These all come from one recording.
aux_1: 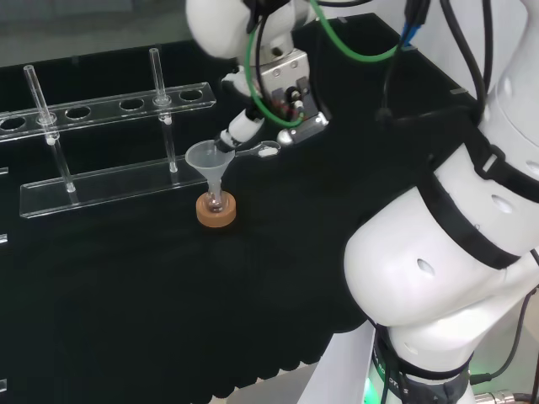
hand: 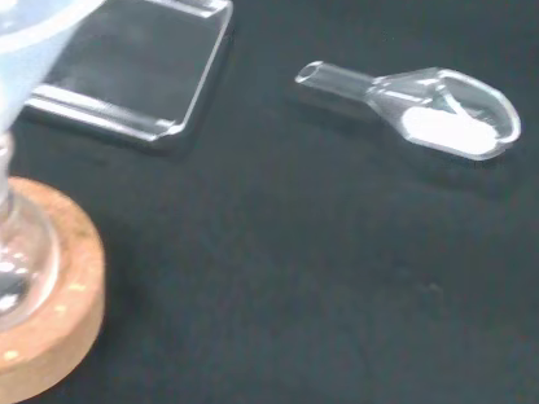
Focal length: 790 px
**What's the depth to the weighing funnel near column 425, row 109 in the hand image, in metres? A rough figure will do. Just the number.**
0.38

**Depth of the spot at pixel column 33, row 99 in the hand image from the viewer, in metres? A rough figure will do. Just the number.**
0.35

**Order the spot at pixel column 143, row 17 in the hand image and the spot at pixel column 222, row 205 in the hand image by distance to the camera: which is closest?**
spot at pixel column 222, row 205 in the hand image

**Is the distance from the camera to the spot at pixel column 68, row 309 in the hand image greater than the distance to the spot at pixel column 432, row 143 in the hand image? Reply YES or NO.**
NO

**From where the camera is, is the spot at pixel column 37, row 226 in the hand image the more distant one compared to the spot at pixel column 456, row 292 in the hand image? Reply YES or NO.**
NO

